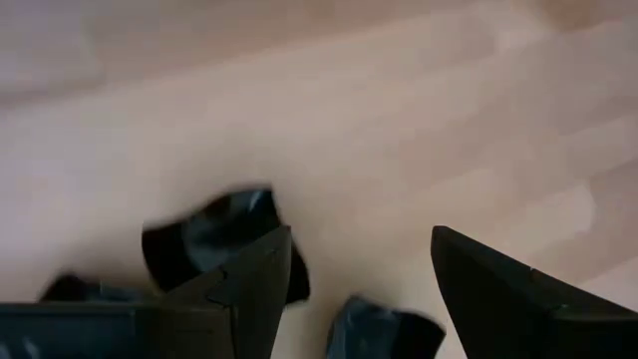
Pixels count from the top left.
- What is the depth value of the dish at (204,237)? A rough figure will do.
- 22 cm
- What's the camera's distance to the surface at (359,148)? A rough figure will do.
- 27 cm
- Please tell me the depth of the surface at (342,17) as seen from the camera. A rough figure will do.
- 26 cm
